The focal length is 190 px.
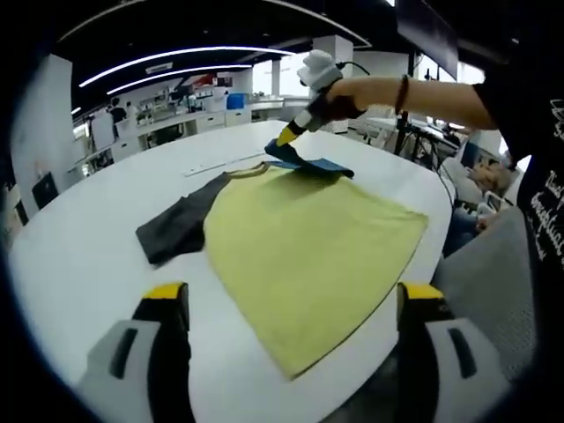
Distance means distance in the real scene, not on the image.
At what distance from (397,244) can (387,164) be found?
1.336 feet

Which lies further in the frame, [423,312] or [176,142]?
[176,142]

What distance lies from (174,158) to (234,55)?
707.3 centimetres

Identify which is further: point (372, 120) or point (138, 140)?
point (372, 120)

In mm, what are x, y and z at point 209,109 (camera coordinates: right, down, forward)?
(-1148, -1373, 2185)

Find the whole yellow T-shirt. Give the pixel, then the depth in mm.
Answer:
(308,238), 287 mm

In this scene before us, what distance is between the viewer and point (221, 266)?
23.5 cm

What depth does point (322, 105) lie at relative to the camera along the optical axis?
272 millimetres

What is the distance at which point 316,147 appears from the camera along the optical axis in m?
0.69

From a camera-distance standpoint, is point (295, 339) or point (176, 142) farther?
point (176, 142)

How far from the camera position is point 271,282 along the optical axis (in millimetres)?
220

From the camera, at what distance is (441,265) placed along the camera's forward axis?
0.22 meters

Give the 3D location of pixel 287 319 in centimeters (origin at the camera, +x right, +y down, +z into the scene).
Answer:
(-0.3, 12.5, 18.0)

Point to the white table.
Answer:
[79,256]

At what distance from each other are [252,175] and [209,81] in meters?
7.42

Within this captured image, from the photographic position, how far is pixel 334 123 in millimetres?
4076

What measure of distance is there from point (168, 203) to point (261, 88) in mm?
7328

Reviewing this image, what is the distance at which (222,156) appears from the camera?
59.3 cm

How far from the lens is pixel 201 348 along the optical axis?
0.454 feet
